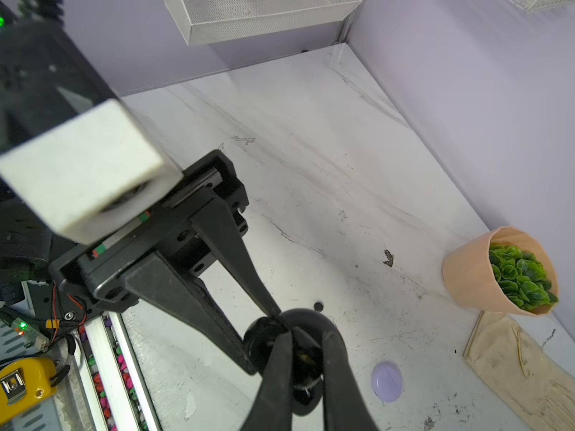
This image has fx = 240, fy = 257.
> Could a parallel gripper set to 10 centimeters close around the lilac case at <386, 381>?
yes
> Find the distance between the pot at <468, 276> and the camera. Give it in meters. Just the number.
0.423
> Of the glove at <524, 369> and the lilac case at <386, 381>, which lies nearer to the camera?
lilac case
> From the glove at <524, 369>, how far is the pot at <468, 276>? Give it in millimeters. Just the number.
218
